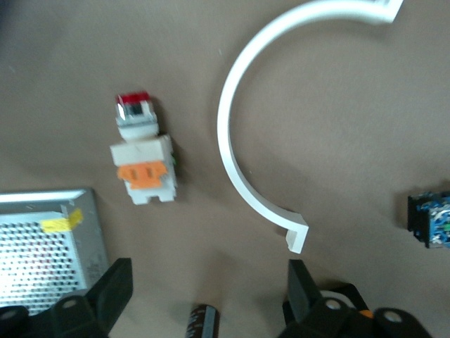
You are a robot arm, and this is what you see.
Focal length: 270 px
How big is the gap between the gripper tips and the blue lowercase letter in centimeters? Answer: not in the image
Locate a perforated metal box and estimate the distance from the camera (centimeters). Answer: 42,240, 20.2 cm
